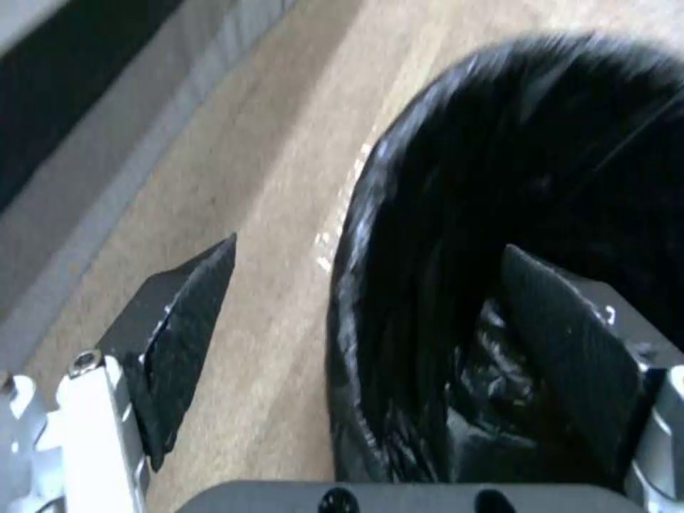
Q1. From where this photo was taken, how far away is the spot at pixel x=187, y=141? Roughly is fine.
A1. That's 49 centimeters.

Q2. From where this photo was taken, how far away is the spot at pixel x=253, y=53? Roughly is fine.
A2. That's 55 centimeters.

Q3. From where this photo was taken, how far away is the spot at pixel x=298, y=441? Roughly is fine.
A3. That's 37 centimeters.

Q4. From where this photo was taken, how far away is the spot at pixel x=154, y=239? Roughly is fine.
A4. That's 44 centimeters.

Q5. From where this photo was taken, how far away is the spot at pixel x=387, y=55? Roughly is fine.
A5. That's 57 centimeters.

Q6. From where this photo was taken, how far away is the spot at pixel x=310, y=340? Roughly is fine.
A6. That's 41 centimeters.

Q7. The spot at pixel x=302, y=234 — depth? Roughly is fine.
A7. 45 centimeters, roughly.

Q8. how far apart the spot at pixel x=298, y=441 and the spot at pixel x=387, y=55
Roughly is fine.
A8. About 46 centimeters apart.

